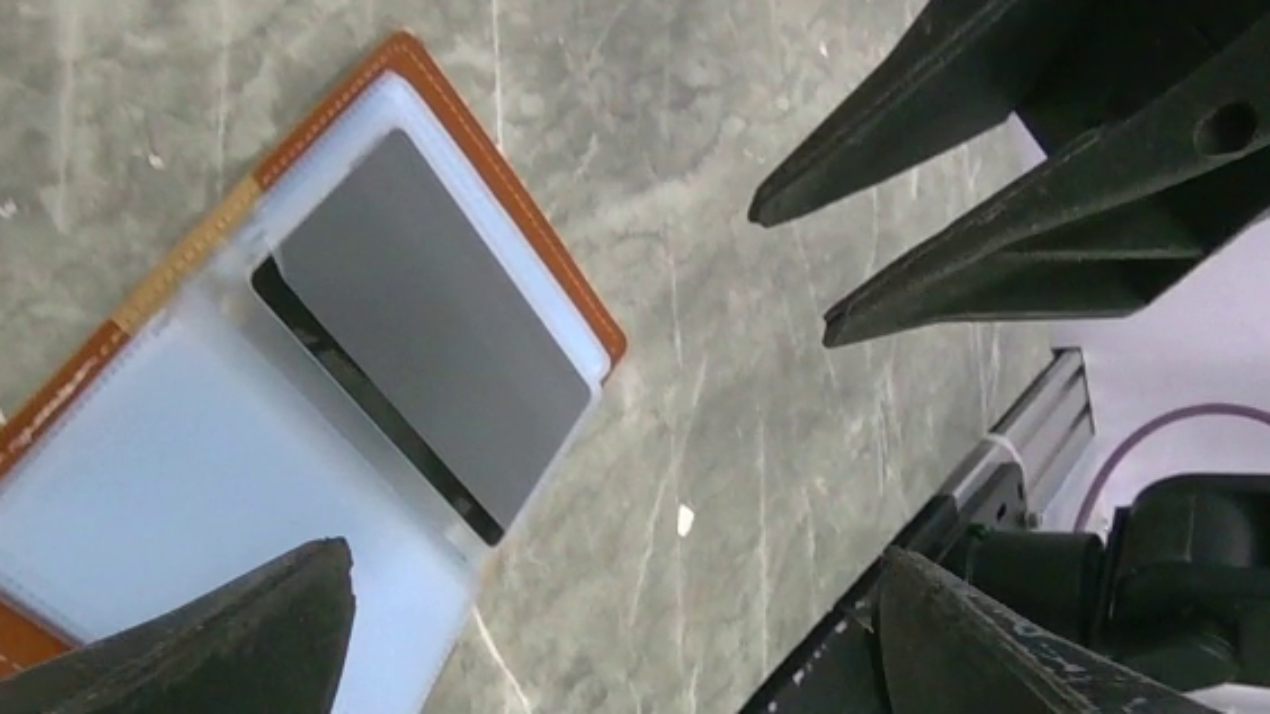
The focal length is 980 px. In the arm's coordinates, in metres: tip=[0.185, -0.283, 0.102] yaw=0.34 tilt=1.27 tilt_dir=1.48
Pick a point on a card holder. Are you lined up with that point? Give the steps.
Card holder: at (334, 386)
Spot straight below the gripper: (281, 571)
Offset right in the picture ≈ 0.001 m
Offset up in the picture ≈ 0.039 m
Picture right, in the arm's axes = (cos(yaw), sin(yaw)) = (cos(0.34), sin(0.34)) = (0.943, 0.333)
Picture up, in the arm's axes = (-sin(yaw), cos(yaw)) = (-0.333, 0.943)
Move = offset right · picture right + offset up · picture up = 0.001 · (0.943, 0.333) + 0.039 · (-0.333, 0.943) = (-0.012, 0.037) m
Goal = tip + move = (0.185, -0.283) + (-0.012, 0.037) = (0.173, -0.246) m
Length of the move = √((-0.012)² + 0.037²) = 0.039 m
Lined up (within 0.02 m)? 0.039 ≥ 0.02, so no
